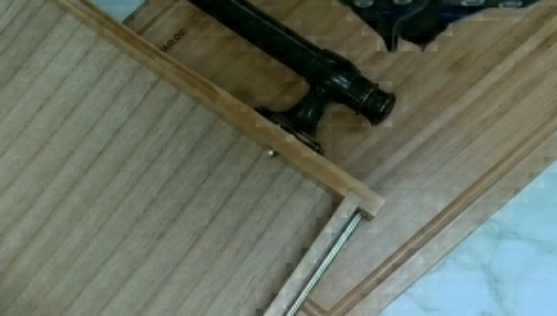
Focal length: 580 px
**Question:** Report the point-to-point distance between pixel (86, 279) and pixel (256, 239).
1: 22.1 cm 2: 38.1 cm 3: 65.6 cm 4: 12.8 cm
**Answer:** 4

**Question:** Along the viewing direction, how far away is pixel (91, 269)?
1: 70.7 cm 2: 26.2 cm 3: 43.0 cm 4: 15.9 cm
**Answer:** 3

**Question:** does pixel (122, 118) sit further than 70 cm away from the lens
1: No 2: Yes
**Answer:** 1

